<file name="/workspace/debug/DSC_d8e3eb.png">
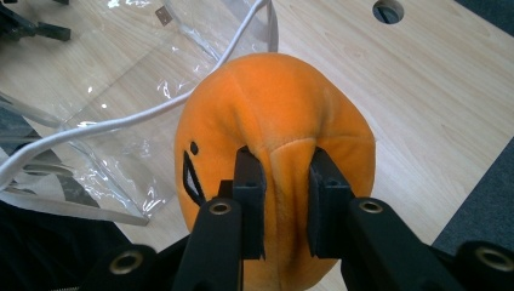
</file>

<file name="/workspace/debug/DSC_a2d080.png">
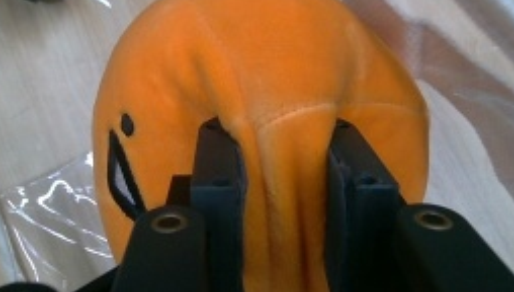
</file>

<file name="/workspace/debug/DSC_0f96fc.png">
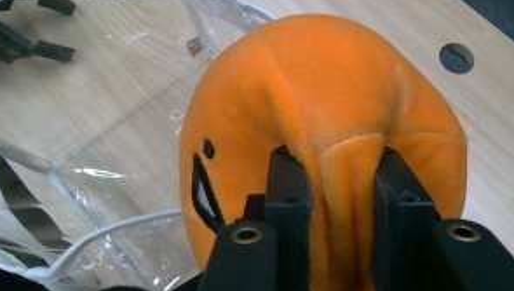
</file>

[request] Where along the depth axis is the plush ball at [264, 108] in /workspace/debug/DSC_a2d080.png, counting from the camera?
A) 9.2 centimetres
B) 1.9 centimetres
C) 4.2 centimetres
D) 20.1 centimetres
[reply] A) 9.2 centimetres
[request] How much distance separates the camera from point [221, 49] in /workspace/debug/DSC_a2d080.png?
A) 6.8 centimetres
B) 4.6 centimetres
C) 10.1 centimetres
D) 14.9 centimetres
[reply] C) 10.1 centimetres
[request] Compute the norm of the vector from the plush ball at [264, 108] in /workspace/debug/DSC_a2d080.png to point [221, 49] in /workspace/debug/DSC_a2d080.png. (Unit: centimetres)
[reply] 1.9 centimetres
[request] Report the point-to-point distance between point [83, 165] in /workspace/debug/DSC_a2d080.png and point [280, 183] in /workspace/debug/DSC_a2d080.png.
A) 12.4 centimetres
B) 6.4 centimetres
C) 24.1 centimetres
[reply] C) 24.1 centimetres
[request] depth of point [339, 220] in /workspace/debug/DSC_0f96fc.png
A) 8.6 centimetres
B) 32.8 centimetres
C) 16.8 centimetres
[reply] A) 8.6 centimetres
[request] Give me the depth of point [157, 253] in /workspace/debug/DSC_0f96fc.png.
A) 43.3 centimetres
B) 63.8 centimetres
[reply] A) 43.3 centimetres
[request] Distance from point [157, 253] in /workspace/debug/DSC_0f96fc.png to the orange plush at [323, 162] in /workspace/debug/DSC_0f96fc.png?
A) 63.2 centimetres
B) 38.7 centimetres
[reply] B) 38.7 centimetres
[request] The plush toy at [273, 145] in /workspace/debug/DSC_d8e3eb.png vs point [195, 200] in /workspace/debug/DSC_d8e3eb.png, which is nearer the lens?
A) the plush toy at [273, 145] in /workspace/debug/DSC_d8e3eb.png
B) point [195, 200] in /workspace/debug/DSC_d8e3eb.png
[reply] A) the plush toy at [273, 145] in /workspace/debug/DSC_d8e3eb.png
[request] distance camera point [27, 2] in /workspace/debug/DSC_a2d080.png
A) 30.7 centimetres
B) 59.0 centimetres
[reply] A) 30.7 centimetres
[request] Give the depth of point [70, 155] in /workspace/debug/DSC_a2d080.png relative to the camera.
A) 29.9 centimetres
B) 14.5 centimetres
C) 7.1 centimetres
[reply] A) 29.9 centimetres
